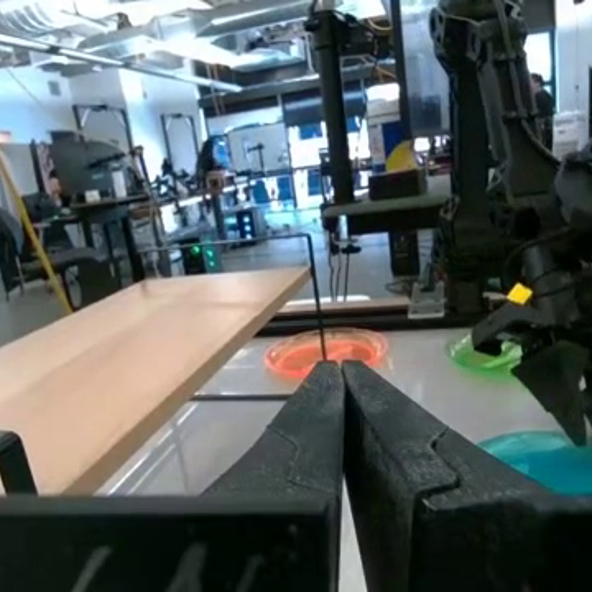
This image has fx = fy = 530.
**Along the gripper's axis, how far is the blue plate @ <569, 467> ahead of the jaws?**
23.1 cm.

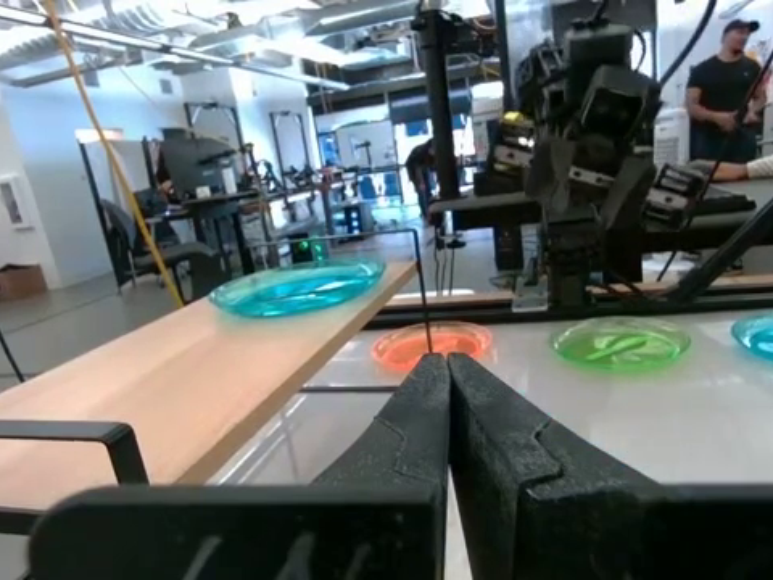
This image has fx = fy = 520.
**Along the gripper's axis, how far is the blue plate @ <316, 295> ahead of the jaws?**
31.6 cm.

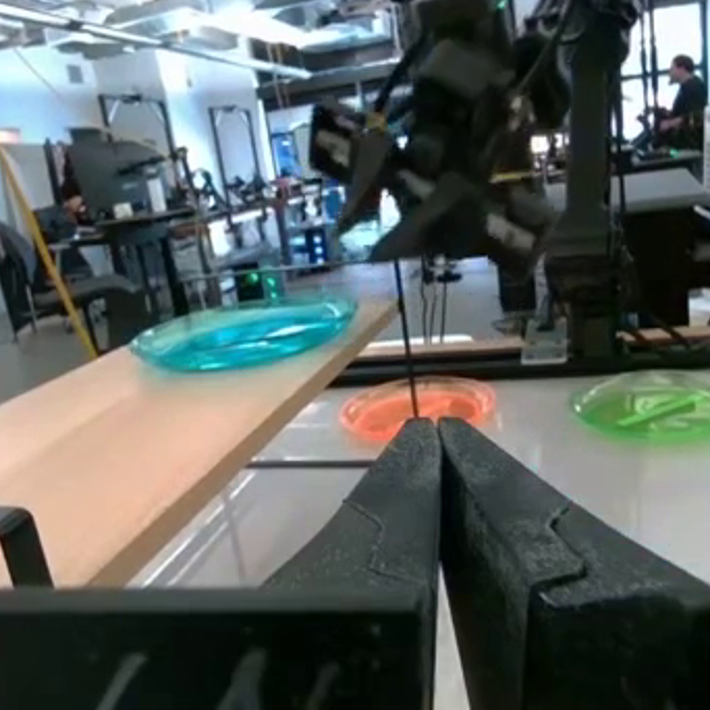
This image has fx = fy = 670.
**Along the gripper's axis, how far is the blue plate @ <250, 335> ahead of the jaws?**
34.9 cm.

